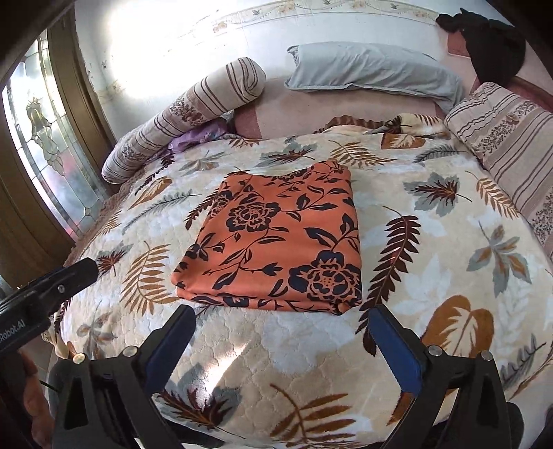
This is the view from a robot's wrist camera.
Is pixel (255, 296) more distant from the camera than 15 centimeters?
yes
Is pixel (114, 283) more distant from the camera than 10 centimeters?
yes
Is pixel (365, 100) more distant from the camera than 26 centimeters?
yes
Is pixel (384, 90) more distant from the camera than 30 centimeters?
yes
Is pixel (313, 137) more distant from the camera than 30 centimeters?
yes
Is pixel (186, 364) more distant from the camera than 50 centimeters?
no
